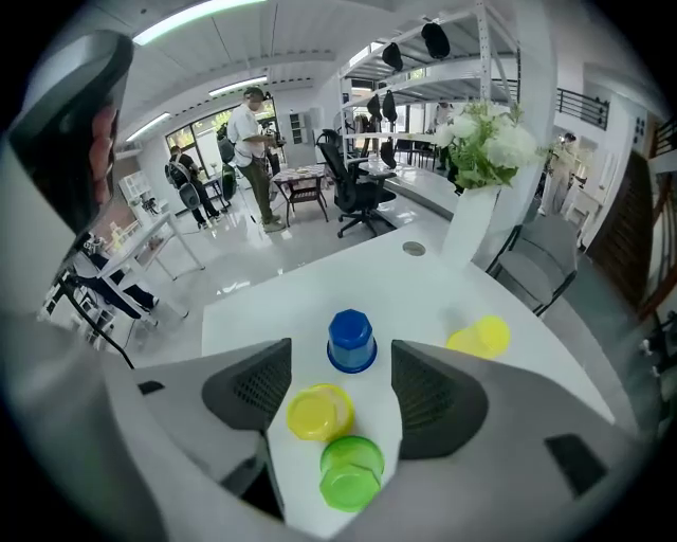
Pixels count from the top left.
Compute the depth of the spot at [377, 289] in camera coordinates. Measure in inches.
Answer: 11.4 inches.
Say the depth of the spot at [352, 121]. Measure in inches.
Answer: 143.6 inches.
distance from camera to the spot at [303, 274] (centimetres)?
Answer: 32.9 centimetres.
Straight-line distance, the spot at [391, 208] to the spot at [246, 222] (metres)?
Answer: 2.176 metres.
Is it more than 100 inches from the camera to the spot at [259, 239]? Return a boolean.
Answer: False
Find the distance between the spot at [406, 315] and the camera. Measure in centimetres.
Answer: 24.6 centimetres.
